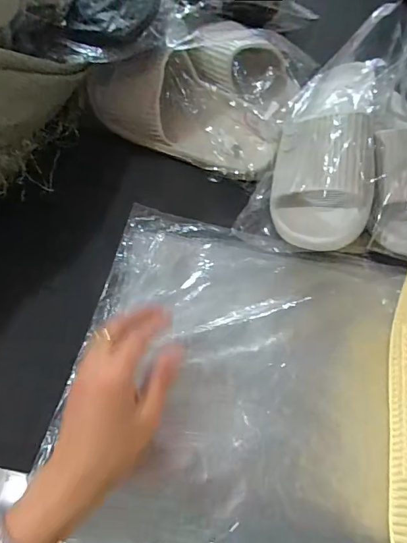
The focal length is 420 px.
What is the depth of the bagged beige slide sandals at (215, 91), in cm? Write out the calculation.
Edges: (88, 76), (277, 147)
Physical size: about 26.6 cm
Size in the image = sqrt((277 - 88)^2 + (147 - 76)^2) = 202 px
Depth = focal length * physical size / size in the image = 420 * 26.6 / 202 = 55.3 cm
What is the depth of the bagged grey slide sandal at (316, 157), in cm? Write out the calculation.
Edges: (323, 72), (323, 252)
Physical size: about 20.6 cm
Size in the image = 252 - 72 = 180 px
Depth = focal length * physical size / size in the image = 420 * 20.6 / 180 = 48.1 cm
